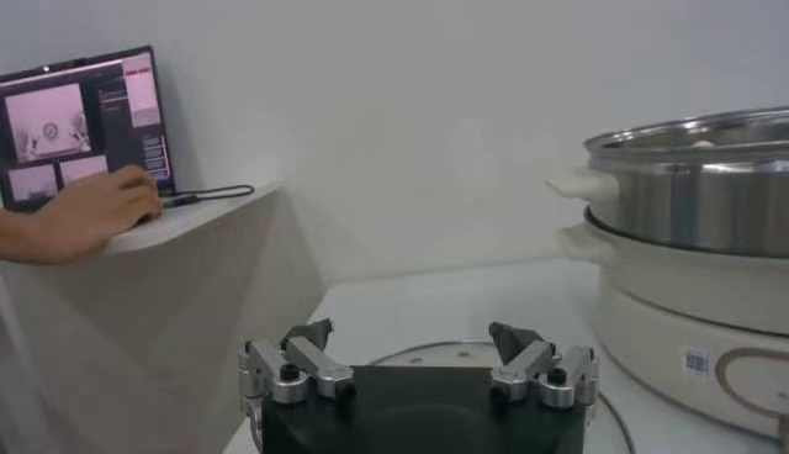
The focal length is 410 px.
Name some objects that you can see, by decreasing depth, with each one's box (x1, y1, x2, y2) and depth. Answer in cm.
1. laptop: [0, 47, 175, 211]; 76.8 cm
2. white electric cooker: [547, 107, 789, 450]; 29.3 cm
3. stainless steel steamer pot: [549, 107, 789, 258]; 27.0 cm

